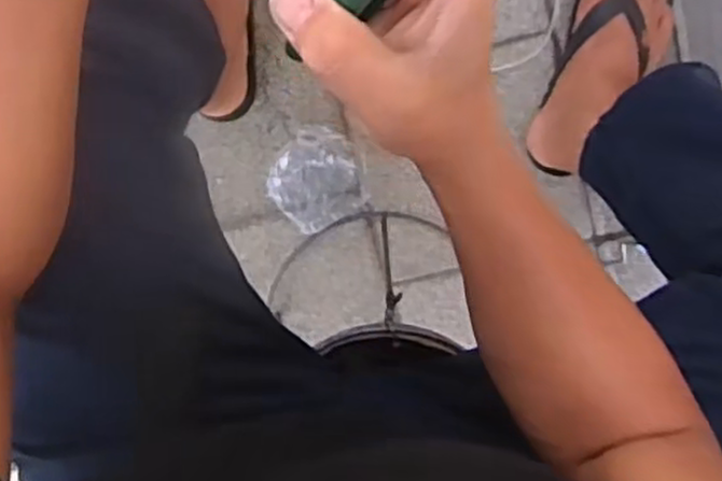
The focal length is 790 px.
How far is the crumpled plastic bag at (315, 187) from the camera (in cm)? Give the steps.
Edge pixels: (299, 130), (342, 220)
Actual span ≈ 11.4 cm
Span in the image = √((342 − 299)² + (220 − 130)²) = 100 px
Distance = focal length × actual span / span in the image = 790 × 11.4 / 100 = 90.1 cm
